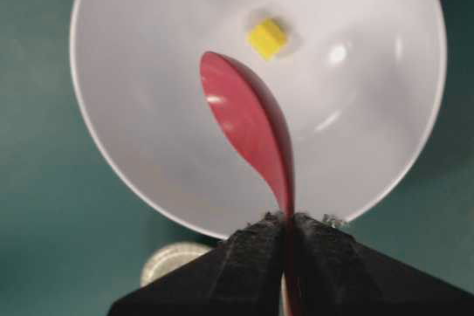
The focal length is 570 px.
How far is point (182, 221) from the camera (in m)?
0.245
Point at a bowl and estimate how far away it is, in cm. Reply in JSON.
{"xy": [355, 79], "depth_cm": 26.0}
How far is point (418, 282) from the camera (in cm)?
9.3
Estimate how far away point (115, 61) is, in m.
0.251
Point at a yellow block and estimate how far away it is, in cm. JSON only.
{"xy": [266, 37], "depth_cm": 25.9}
